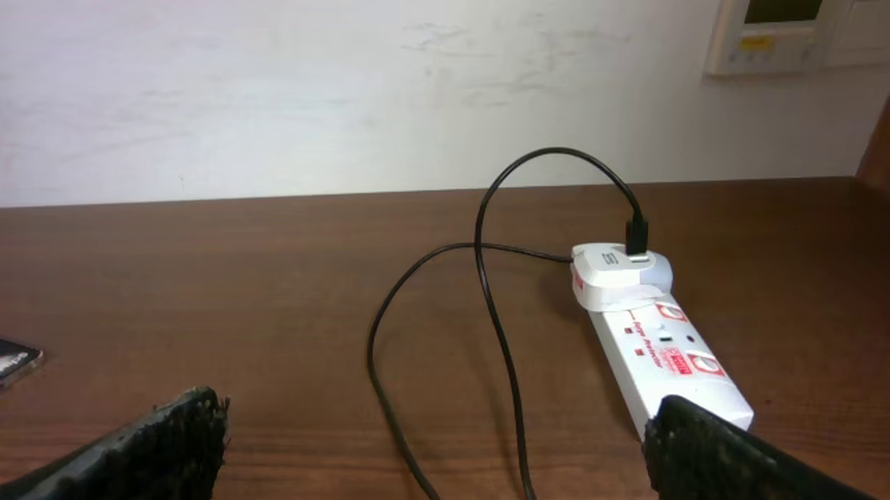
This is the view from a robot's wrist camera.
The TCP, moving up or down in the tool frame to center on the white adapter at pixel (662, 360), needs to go 4.7 inches down.
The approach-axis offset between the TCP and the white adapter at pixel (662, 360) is 6.6 inches.
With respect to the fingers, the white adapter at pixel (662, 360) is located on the right.
